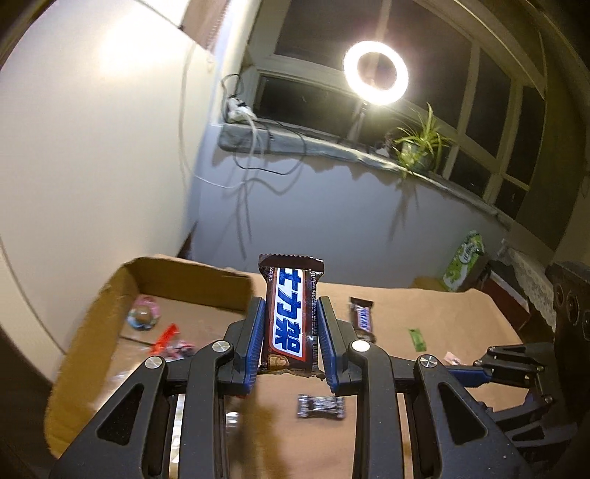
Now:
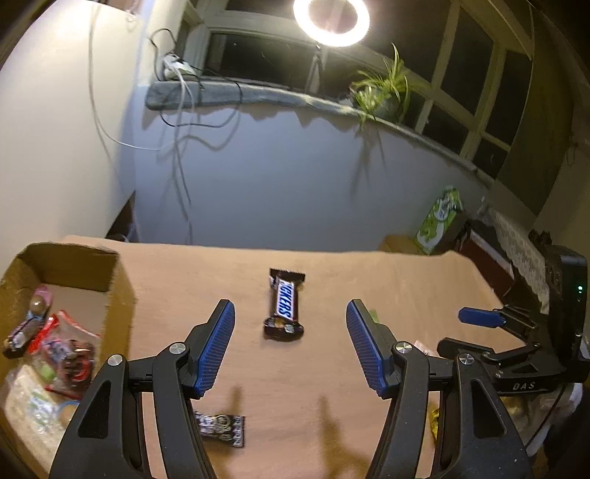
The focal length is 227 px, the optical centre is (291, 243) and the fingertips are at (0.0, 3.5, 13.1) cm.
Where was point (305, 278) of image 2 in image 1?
[372, 304]
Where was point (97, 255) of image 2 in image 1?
[226, 277]
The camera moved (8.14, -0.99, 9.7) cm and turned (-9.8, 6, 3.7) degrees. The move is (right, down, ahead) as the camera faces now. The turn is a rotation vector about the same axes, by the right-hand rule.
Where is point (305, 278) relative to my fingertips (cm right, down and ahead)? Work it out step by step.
In image 1: (372, 304)
Lens distortion: too large to triangulate
Depth by eye ≈ 25.8 cm
Right of the camera = (x - centre x) * depth / focal length = (305 - 291) * 25.8 / 227 = 1.6 cm
Down from the camera = (y - centre y) * depth / focal length = (278 - 243) * 25.8 / 227 = 4.0 cm
From the fingertips = (right, down, depth) - fingertips = (1.6, 4.0, 25.8) - (0.0, 3.5, 13.1) = (1.6, 0.5, 12.7) cm
Would the fingertips close on that exact spot? no
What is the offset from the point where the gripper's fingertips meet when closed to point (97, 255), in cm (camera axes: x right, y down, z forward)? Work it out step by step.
In image 1: (226, 277)
Lens distortion: too large to triangulate
Depth by eye ≈ 15.5 cm
Right of the camera ≈ -18.3 cm
Down from the camera ≈ 1.2 cm
From the fingertips = (right, down, depth) - fingertips = (-18.3, 1.2, 15.5) - (0.0, 3.5, 13.1) = (-18.3, -2.3, 2.4) cm
Would the fingertips close on that exact spot? no
